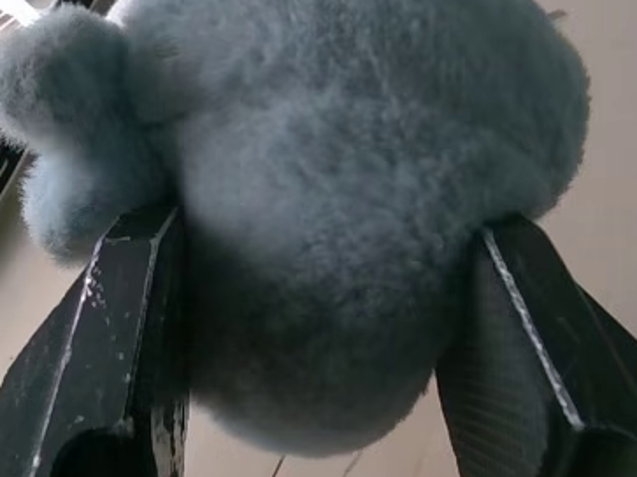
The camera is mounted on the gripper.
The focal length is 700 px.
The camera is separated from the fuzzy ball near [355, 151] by 3.2 inches.
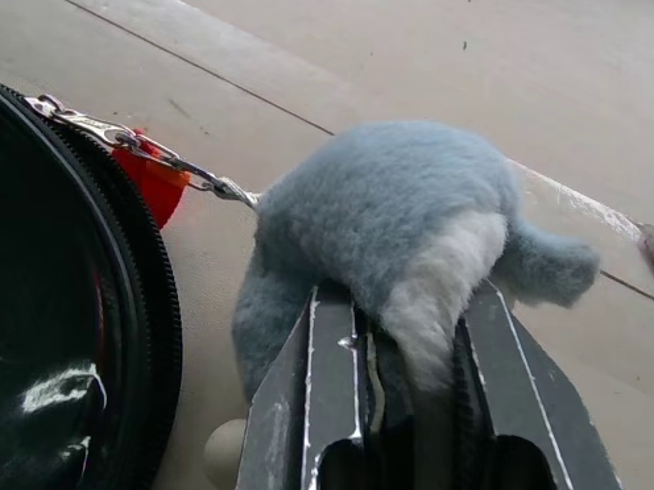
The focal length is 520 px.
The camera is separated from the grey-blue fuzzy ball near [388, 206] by 3.0 inches.
